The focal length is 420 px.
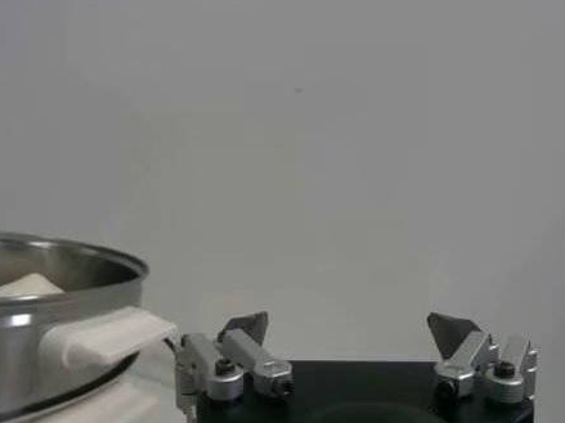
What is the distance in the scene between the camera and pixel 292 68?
61.3 centimetres

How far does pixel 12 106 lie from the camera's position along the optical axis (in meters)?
0.78

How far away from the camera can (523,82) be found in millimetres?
501

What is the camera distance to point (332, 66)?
59.2 cm

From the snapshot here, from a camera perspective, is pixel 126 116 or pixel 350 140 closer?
pixel 350 140

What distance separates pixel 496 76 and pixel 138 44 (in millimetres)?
539

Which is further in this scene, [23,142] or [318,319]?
[23,142]

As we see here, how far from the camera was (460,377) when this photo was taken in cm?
14.1

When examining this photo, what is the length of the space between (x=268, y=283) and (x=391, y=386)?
468 mm

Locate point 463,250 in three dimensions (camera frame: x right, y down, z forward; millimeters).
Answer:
(233, 50, 517)

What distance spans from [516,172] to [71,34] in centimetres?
72.5

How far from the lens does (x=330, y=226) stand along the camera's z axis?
1.909 feet

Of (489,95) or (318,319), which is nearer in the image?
(489,95)

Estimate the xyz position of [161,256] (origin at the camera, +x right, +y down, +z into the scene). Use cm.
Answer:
(-18.3, 7.0, 67.0)

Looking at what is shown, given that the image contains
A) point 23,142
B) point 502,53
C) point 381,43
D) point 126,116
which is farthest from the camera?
point 23,142

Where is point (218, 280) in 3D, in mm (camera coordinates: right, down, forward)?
(-93, 103, 636)

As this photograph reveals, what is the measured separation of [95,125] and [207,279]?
0.31 m

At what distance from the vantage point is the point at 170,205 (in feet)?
2.19

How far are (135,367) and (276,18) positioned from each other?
56.9 centimetres

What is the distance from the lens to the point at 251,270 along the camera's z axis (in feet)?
2.03

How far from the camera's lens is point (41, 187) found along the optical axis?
2.460ft

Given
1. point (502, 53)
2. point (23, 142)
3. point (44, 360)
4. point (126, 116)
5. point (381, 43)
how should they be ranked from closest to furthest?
point (44, 360) → point (502, 53) → point (381, 43) → point (126, 116) → point (23, 142)

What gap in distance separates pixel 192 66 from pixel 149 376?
47.7cm
